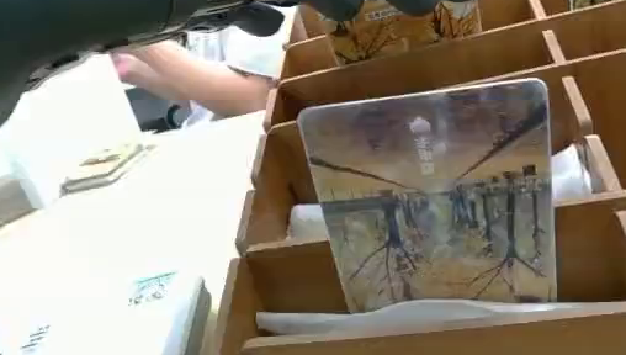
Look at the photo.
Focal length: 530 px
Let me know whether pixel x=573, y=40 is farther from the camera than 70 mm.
Yes.
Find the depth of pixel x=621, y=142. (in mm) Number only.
148
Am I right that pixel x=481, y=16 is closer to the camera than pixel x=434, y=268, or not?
No.
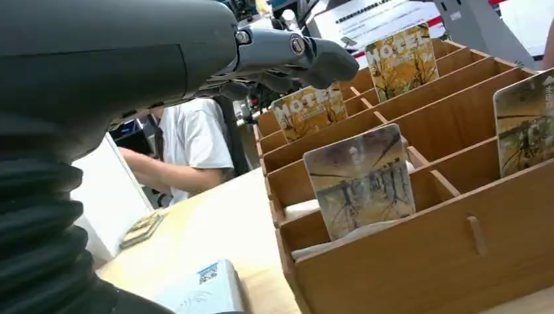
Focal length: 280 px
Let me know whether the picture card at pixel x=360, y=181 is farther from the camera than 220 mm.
No.
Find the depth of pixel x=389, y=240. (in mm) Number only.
139
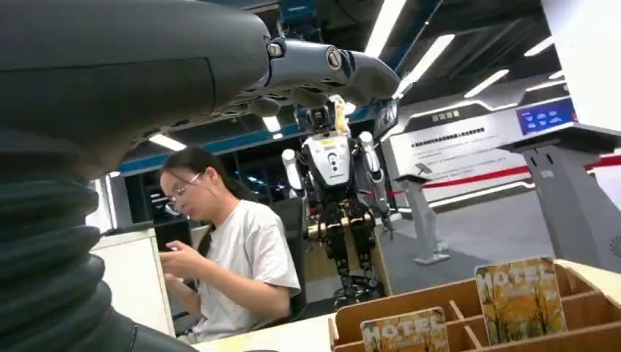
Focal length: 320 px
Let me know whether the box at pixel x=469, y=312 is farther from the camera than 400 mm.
No.
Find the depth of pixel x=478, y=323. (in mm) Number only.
213
